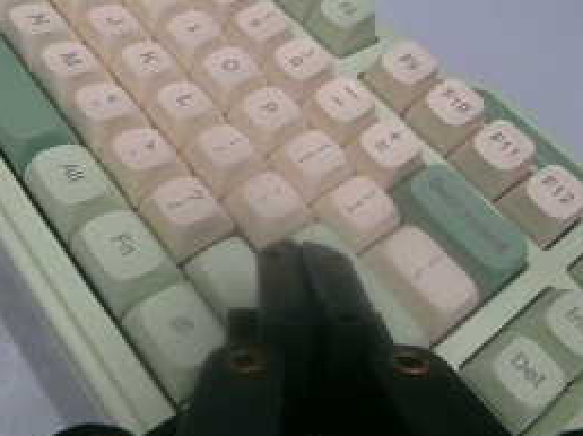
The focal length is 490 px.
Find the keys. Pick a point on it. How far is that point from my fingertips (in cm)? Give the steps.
Where the fingertips would meet: at (295, 299), depth ≈ 11.2 cm
Keys: at (231, 136), depth ≈ 13.0 cm
Forward = object depth - fingertip depth = 13.0 - 11.2 = 1.8 cm
Right of the fingertips ≈ -1.5 cm
Down from the fingertips ≈ -4.2 cm
Distance = √(forward² + right² + down²) = √(1.8² + (-1.5)² + (-4.2)²) = 4.8 cm
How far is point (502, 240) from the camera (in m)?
0.123
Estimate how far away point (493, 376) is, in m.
0.110
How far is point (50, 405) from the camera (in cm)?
11.8
